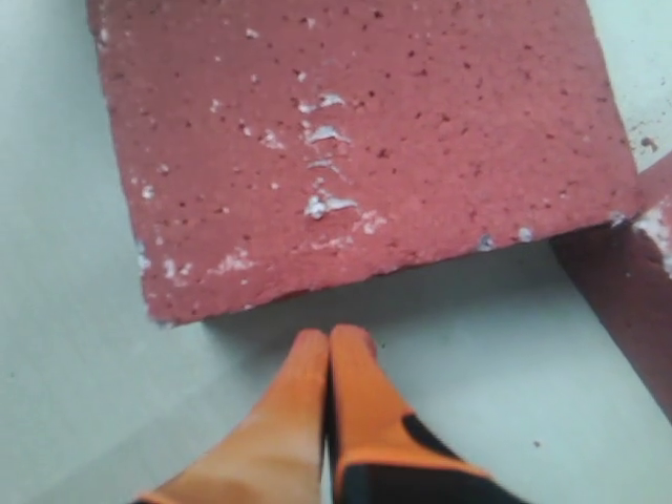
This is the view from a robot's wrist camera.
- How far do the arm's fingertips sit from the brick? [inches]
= 2
